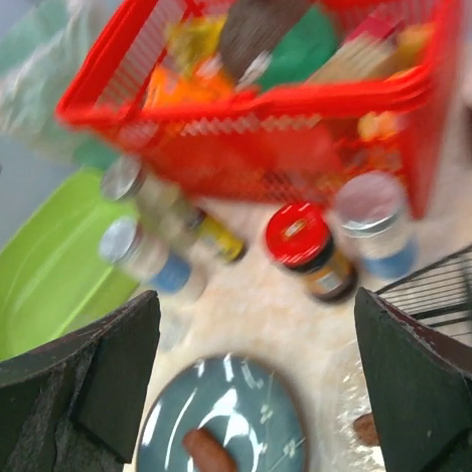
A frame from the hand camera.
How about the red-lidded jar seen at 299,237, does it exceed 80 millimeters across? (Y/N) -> N.
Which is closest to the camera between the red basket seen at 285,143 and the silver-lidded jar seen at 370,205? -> The silver-lidded jar.
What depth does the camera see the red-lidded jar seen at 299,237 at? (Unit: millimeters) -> 366 millimeters.
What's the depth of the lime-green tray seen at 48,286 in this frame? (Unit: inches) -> 28.7 inches.
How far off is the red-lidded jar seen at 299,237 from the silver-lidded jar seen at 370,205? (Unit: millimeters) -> 72 millimeters.
